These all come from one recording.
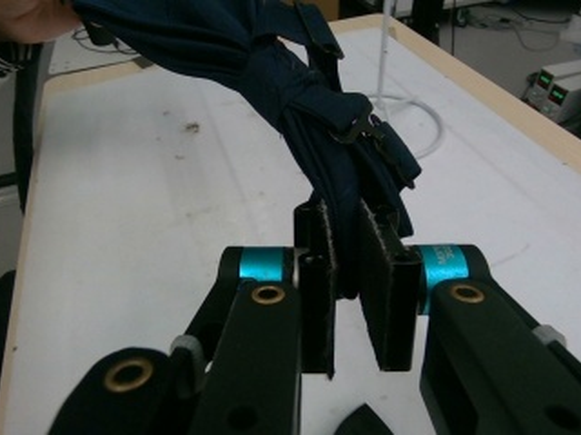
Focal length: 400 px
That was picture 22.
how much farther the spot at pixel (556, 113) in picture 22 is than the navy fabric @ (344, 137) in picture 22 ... 53 inches
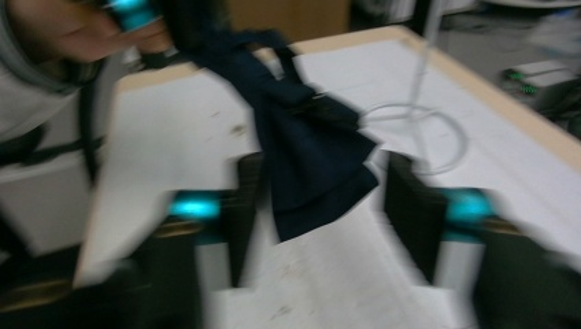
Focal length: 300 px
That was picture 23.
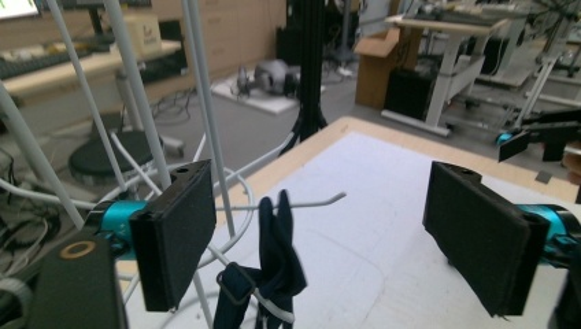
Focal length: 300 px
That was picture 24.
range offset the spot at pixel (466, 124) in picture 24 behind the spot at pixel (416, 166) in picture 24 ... 60 inches
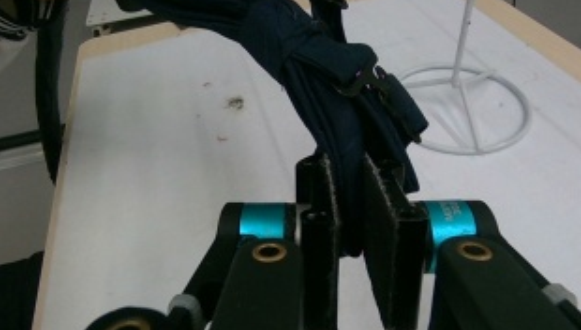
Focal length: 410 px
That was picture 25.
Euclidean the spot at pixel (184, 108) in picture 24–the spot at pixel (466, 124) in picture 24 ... 85 inches
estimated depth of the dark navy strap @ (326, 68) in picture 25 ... 4 inches
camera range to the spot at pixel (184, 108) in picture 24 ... 95 inches
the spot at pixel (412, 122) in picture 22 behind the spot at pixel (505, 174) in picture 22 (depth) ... 3 inches
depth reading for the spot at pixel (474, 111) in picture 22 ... 18 inches
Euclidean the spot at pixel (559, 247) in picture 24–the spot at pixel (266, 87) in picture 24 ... 99 inches
